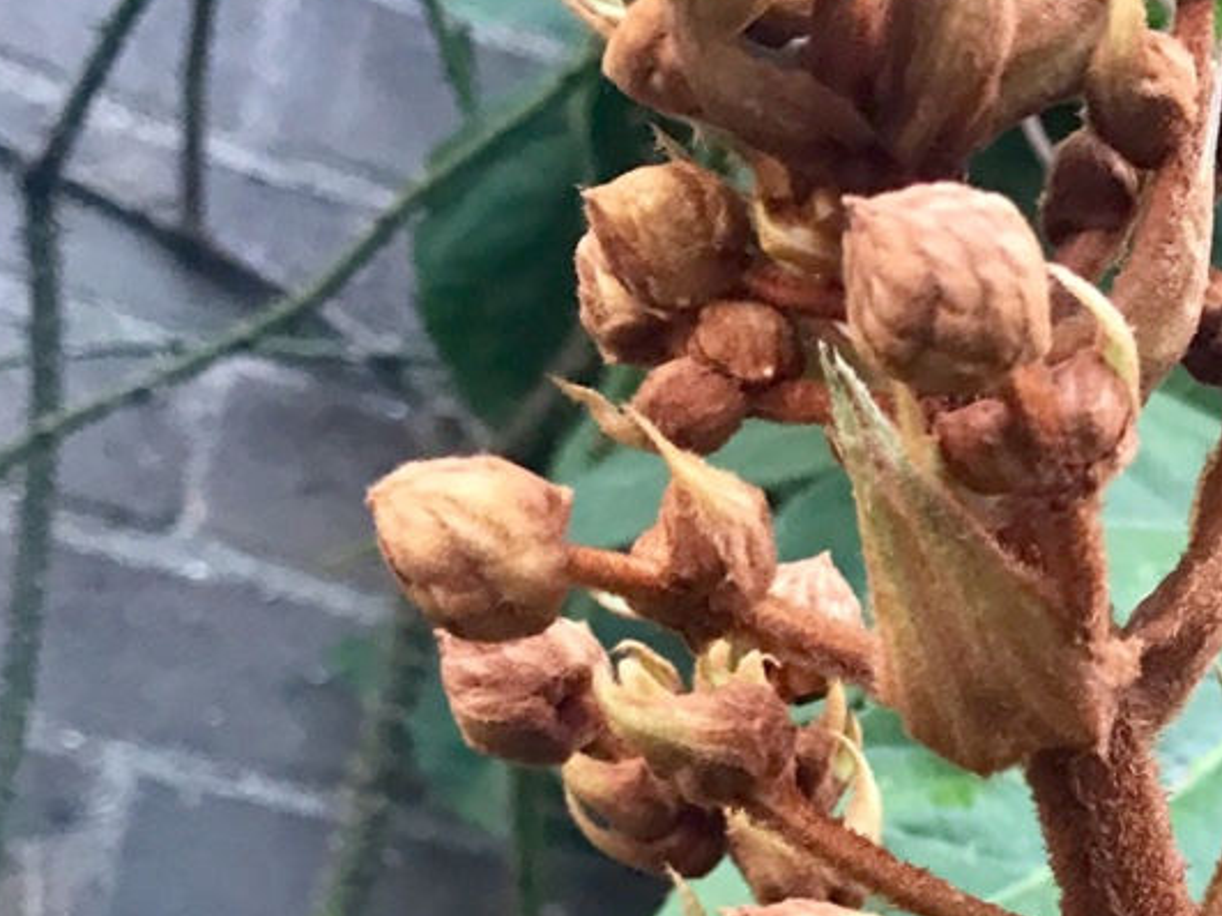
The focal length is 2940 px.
Check: the weathered brick at (302, 468) nearer than 2000 millimeters to camera?

Yes

Depth check: is the surface at (217, 263) in front of the surface at (1103, 429) from the camera's point of view?

No

Estimate the camera's range to the surface at (525, 544). Answer in millimeters. Answer in a sentence.

I'd estimate 341 millimeters.

Let me know the depth of the surface at (270, 231). Answer in millimeters. Tell me briefly.

About 876 millimeters from the camera.

Kindly provide the distance between the weathered brick at (302, 468) and the surface at (1103, 429). Answer in millimeters. Answer in a sentence.

It's about 595 millimeters.

